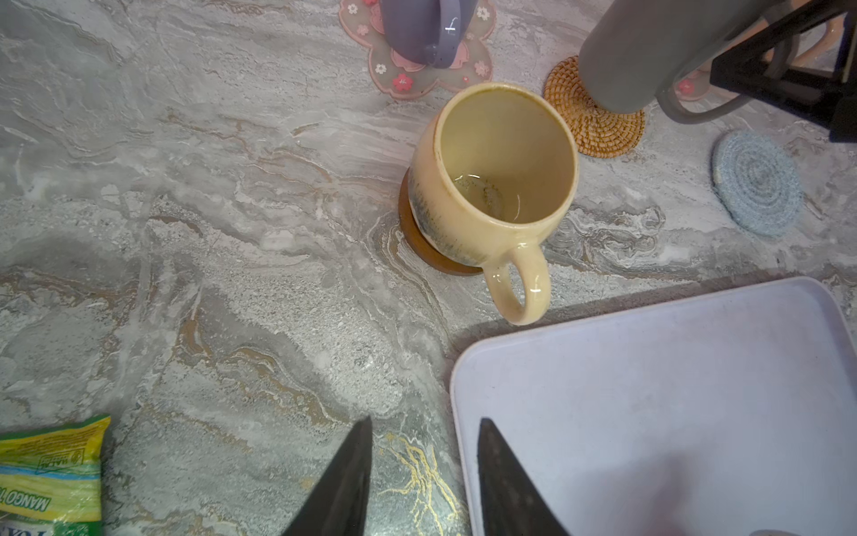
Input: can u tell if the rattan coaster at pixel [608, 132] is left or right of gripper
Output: right
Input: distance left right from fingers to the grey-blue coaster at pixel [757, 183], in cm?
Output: right: 34 centimeters
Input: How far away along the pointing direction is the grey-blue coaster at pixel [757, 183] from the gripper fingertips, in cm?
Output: 25 centimeters
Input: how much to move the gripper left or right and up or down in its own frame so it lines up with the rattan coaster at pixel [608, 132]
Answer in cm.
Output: right: 18 centimeters and up: 6 centimeters
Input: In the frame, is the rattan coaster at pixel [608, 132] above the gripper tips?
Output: yes
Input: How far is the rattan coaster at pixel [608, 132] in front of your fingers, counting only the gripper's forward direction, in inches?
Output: 10 inches
